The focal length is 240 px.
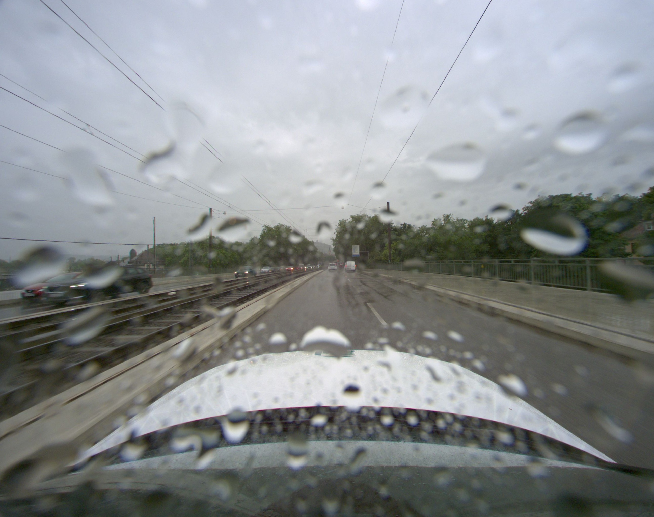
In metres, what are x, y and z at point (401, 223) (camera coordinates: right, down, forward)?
(19.06, -9.10, 66.48)

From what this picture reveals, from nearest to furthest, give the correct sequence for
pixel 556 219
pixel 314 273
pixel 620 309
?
pixel 620 309 < pixel 314 273 < pixel 556 219

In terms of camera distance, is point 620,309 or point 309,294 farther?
point 309,294

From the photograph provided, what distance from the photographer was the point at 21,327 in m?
6.15

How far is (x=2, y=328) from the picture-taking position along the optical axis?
5875 mm

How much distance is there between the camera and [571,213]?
30.9 meters

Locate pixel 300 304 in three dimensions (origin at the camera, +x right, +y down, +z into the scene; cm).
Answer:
(-105, 156, 820)

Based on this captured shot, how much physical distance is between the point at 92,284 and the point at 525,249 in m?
55.2

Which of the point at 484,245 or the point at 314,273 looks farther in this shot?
the point at 484,245

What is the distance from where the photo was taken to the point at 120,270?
1286cm

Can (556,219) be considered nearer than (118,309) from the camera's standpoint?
No

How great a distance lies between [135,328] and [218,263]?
188ft

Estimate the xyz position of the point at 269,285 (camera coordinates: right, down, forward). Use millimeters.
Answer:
(-3963, 1774, 15631)

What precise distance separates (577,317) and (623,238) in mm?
41041

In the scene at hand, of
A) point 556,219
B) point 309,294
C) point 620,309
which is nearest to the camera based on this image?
point 620,309

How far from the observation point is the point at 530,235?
4357 centimetres

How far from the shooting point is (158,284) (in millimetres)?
14787

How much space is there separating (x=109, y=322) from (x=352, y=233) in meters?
67.3

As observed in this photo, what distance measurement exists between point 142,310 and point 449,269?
1919cm

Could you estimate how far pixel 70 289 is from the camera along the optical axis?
1076cm

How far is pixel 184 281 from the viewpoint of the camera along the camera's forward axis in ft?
86.0

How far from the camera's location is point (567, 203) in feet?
108

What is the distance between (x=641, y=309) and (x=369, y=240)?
59591 mm
